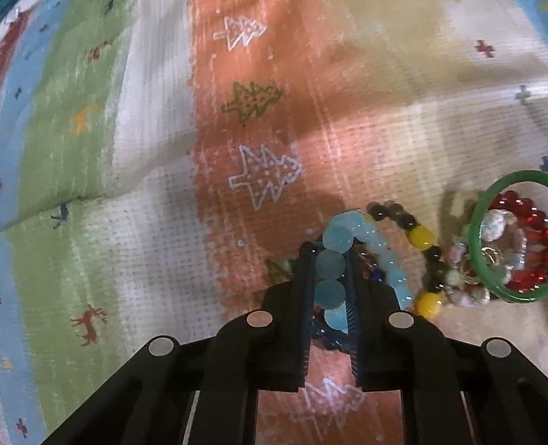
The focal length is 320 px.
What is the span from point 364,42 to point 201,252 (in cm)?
18.4

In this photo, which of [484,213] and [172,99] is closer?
[484,213]

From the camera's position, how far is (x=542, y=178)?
118mm

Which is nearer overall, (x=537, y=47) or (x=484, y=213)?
(x=484, y=213)

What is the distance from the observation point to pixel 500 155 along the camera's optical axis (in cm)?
16.5

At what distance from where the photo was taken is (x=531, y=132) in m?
0.161

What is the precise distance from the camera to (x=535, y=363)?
0.443 ft

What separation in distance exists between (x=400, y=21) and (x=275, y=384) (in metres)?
0.254

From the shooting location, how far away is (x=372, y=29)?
0.658 feet

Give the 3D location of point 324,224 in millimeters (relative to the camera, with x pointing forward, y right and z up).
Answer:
(177, 28, -1)

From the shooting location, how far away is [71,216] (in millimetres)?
186

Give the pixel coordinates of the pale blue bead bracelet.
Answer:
[331,265]

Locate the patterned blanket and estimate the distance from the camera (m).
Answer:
(374, 90), 0.184 m

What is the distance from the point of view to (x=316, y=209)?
7.07 inches

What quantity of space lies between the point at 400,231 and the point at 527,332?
0.108 m

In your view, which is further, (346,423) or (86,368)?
(86,368)

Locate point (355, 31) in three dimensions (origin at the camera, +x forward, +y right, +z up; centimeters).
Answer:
(20.2, 5.8, 14.4)

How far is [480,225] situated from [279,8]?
224 millimetres

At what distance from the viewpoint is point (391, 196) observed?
6.87 inches
